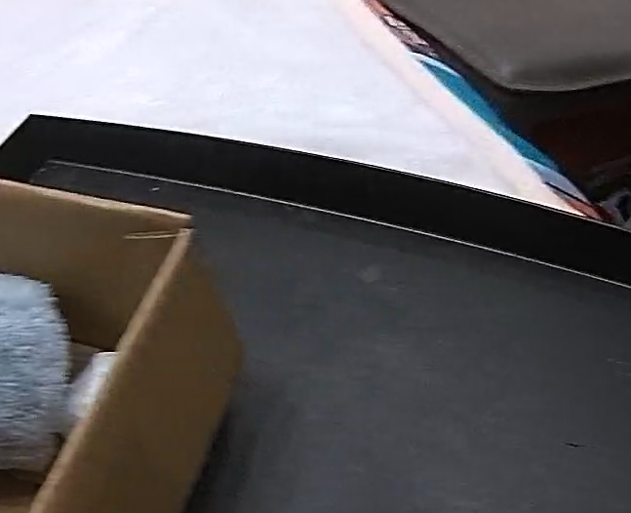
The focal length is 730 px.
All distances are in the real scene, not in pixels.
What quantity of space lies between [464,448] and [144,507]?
12.7 centimetres

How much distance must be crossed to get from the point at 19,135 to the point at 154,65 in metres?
0.125

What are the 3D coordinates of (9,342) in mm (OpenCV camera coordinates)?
(-105, 27, 231)

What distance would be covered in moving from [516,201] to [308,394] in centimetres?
12.5

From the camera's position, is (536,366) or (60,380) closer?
(60,380)

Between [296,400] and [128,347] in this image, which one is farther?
[296,400]

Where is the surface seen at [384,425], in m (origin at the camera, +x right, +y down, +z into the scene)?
(0.028, 0.067, 0.281)

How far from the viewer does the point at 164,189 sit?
1.259 feet

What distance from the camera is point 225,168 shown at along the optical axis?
0.367m

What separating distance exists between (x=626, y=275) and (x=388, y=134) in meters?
0.153

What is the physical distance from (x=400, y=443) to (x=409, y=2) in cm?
41.1

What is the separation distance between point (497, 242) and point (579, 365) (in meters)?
0.071

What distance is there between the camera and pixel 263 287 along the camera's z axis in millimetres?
333

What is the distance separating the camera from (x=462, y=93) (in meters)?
0.430

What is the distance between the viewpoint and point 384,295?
0.325m

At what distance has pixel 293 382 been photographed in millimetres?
298

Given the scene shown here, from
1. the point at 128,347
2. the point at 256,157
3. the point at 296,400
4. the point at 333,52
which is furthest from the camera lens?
the point at 333,52

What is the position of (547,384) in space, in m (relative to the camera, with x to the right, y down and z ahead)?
(0.097, 0.051, 0.287)

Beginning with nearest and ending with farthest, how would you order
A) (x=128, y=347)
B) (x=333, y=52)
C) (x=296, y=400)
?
(x=128, y=347)
(x=296, y=400)
(x=333, y=52)

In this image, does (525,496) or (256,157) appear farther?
(256,157)

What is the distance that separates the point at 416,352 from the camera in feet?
0.994

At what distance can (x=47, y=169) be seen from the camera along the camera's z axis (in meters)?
0.405

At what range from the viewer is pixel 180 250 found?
222 millimetres
